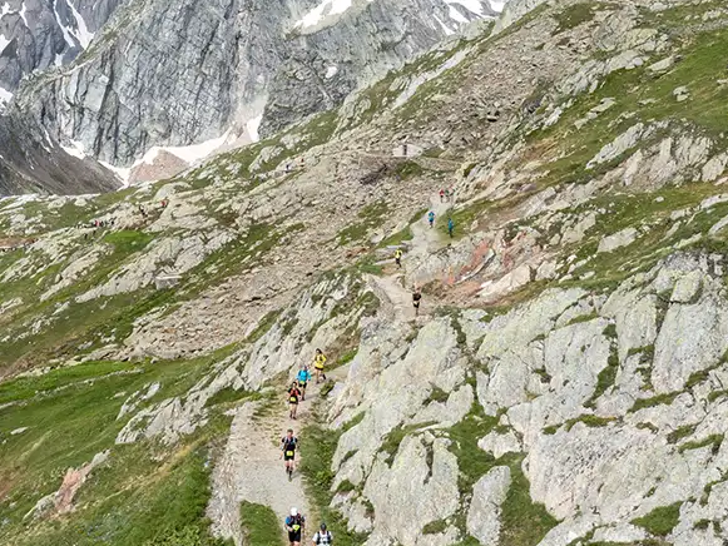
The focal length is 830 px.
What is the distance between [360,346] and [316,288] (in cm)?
1420

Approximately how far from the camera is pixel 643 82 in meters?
81.3

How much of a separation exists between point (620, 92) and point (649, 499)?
62.6 metres

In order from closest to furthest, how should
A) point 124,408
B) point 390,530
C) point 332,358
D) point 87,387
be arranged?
1. point 390,530
2. point 332,358
3. point 124,408
4. point 87,387

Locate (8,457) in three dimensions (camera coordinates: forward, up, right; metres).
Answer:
(66.08, -15.74, -30.17)

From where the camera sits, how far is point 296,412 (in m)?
43.0

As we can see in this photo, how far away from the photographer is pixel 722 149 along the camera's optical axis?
169ft

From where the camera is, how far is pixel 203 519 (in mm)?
35729

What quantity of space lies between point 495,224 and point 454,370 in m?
27.1

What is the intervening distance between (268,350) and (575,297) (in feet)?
86.5

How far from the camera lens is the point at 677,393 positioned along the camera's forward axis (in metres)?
27.7

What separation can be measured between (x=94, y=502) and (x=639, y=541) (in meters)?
31.9

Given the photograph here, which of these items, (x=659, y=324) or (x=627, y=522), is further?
(x=659, y=324)

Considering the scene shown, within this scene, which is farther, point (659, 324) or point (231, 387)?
point (231, 387)

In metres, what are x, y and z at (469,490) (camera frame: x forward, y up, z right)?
(28.96, -7.48, 3.50)

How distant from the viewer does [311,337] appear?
54.0 metres

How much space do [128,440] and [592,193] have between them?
34446 millimetres

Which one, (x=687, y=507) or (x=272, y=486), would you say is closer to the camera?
(x=687, y=507)

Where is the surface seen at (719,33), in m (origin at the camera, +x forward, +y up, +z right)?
(86.31, 22.76, 33.32)

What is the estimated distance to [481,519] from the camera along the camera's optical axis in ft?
90.5

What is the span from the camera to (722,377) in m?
27.2

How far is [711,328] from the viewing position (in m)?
28.9

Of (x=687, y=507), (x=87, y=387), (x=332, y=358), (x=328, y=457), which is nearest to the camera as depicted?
(x=687, y=507)
